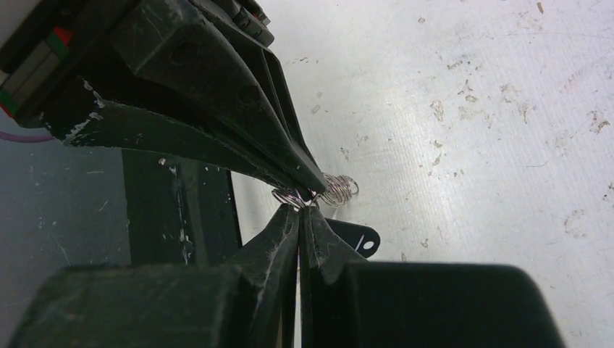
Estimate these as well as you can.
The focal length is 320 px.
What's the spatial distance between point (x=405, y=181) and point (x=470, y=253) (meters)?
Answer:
Around 0.085 meters.
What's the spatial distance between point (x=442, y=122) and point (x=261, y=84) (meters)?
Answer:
Around 0.221 meters.
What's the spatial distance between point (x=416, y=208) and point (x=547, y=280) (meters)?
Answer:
Around 0.120 meters.
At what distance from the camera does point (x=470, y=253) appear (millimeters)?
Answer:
Around 280 millimeters.
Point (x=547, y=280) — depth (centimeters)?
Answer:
Around 26.3 centimeters.
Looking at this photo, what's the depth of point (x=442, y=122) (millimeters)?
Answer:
Around 306 millimeters.
